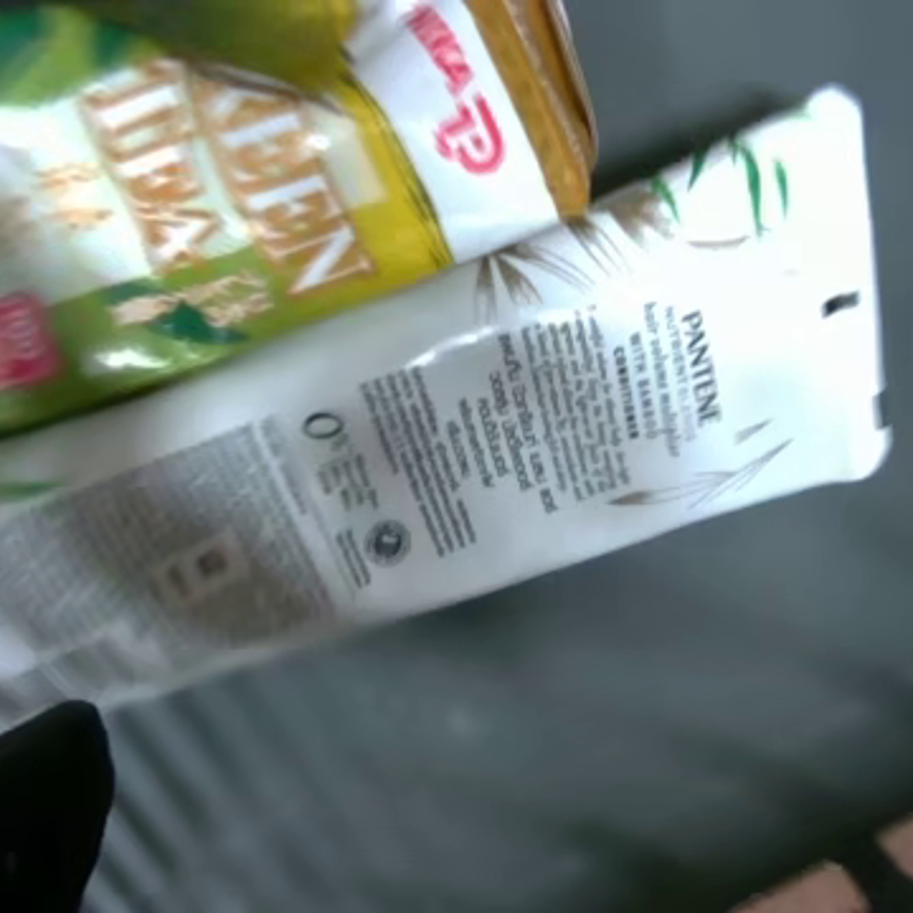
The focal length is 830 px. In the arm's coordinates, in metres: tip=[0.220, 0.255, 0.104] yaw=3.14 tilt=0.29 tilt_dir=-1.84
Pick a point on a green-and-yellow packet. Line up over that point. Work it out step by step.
Green-and-yellow packet: at (87, 204)
Spot straight below the gripper: (485, 550)
Offset right in the image ≈ -0.058 m
Offset up in the image ≈ 0.065 m
Image right, in the arm's axes = (cos(yaw), sin(yaw)) = (cos(3.14), sin(3.14)) = (-1.000, 0.002)
Image up, in the arm's axes = (-sin(yaw), cos(yaw)) = (-0.002, -1.000)
Move = offset right × image right + offset up × image up = -0.058 × (-1.000, 0.002) + 0.065 × (-0.002, -1.000) = (0.058, -0.065) m
Target = tip + move = (0.220, 0.255) + (0.058, -0.065) = (0.278, 0.190) m
Distance to move = √(0.058² + (-0.065)²) = 0.087 m
Lined up before the move (within 0.02 m)? 0.087 ≥ 0.02, so no
